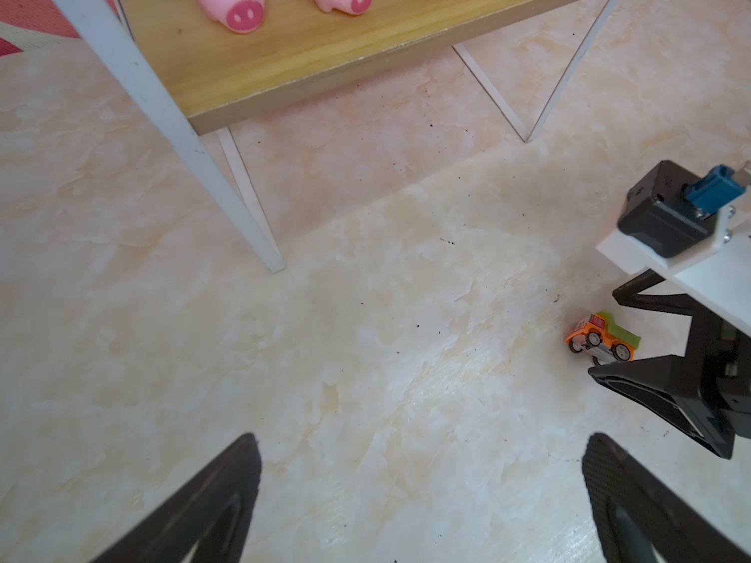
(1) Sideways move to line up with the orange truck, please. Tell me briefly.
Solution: Around 13.7 cm to the right.
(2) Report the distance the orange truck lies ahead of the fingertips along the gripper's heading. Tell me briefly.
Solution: 15.1 cm.
